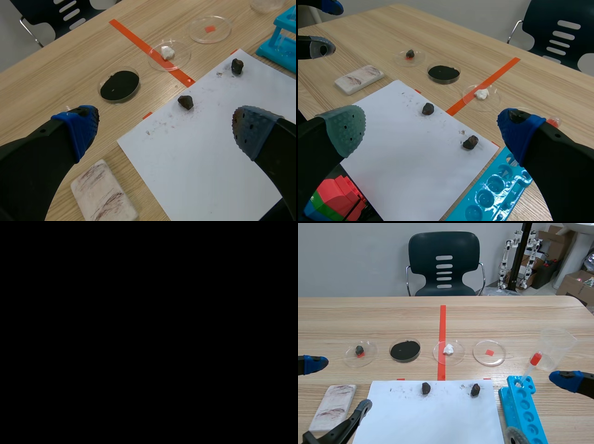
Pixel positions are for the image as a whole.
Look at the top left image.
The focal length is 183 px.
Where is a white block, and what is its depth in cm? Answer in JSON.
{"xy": [104, 198], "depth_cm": 25.2}
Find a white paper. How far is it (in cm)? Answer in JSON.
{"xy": [217, 157], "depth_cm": 26.5}
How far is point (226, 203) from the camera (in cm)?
23.4
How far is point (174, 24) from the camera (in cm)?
44.1
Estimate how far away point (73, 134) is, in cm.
9.0
